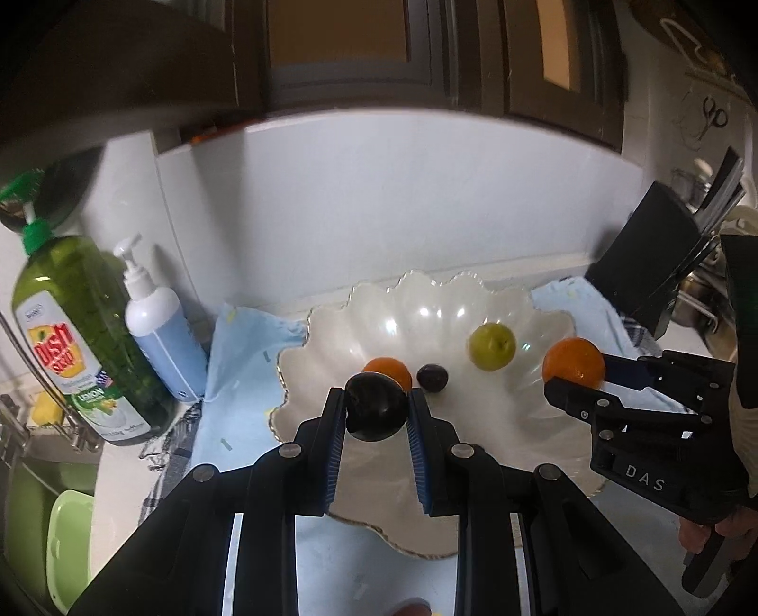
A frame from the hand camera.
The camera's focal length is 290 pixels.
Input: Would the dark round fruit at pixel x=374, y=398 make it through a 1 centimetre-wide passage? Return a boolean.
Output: false
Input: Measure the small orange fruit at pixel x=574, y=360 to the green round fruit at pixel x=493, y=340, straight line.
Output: 11.5 centimetres
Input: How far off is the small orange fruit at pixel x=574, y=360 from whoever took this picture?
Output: 14.8 centimetres
